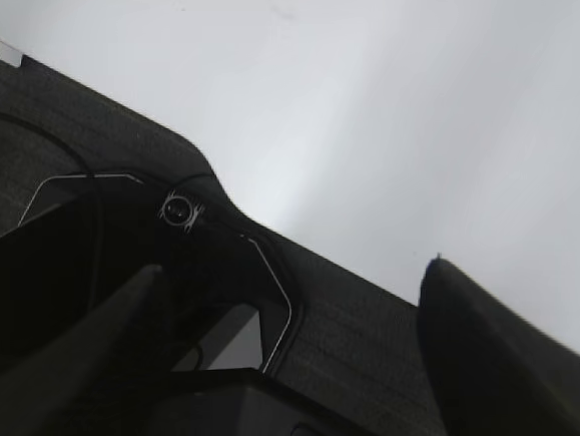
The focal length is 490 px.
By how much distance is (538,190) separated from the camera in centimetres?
30.9

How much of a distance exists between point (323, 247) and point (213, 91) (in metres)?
0.123

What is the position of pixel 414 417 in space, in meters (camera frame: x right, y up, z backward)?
(0.261, -0.418, -1.049)

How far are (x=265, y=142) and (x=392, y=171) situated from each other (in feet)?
0.274

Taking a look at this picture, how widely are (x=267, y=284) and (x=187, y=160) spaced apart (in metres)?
0.308

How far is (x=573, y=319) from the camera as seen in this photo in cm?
31.3

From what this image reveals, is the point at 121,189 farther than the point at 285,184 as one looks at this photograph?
Yes

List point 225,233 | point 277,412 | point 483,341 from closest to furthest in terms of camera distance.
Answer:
1. point 483,341
2. point 277,412
3. point 225,233

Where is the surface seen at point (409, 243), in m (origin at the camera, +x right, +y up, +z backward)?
(0.077, -0.016, -0.315)

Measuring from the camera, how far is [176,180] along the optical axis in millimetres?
1026

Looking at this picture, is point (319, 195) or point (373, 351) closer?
point (319, 195)

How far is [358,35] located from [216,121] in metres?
0.106

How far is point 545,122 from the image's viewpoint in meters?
0.306

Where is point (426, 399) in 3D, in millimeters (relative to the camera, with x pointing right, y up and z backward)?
(286, -379, -1044)

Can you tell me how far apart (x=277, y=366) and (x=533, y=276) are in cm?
77.9

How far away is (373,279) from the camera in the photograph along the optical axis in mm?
319

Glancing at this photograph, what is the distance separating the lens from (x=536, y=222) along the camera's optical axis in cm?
31.0

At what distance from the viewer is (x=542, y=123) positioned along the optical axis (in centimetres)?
30.6

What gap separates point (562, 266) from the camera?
0.311 metres

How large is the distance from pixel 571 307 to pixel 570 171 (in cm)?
8.6

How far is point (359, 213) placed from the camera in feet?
1.035

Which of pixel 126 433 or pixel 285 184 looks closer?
pixel 126 433

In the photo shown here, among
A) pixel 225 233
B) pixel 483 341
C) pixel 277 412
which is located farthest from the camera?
pixel 225 233
